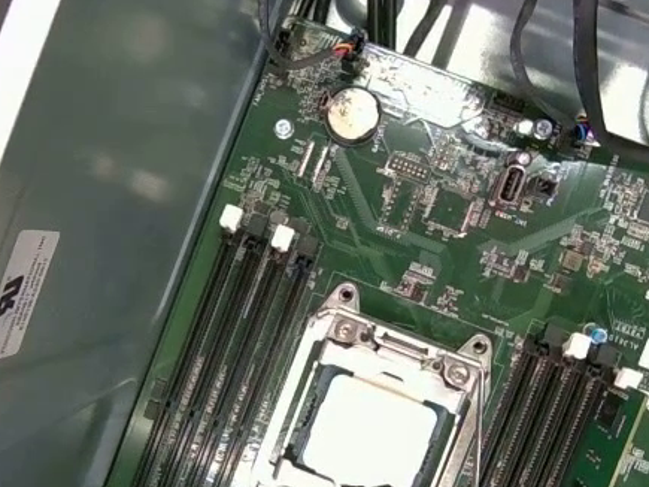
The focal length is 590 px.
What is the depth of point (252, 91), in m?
0.24
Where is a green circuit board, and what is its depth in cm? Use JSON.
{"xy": [449, 265], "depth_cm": 23.1}
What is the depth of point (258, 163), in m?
0.23
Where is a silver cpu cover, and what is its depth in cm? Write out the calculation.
Position in the image: (376, 401)
Endpoints: (281, 395), (463, 462)
Apparent span = sqrt((463 - 281)^2 + (462 - 395)^2) = 194 px
Physical span ≈ 7.5 cm
Depth = focal length * physical span / apparent span = 590 * 7.5 / 194 = 22.8 cm
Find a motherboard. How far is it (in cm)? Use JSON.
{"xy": [460, 309], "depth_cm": 23.1}
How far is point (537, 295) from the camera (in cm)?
23.0
